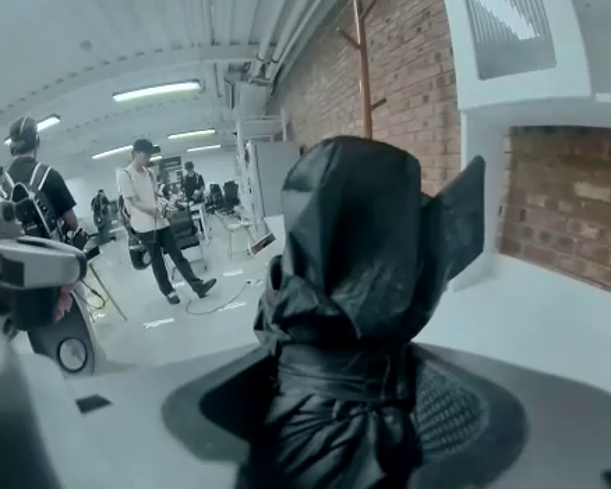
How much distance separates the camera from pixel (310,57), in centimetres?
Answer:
168.4
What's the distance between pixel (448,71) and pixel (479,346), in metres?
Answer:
0.985
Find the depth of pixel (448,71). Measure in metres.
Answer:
0.584
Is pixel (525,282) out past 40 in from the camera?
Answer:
No
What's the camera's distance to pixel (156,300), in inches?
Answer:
88.0
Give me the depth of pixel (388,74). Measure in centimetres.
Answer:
89.1
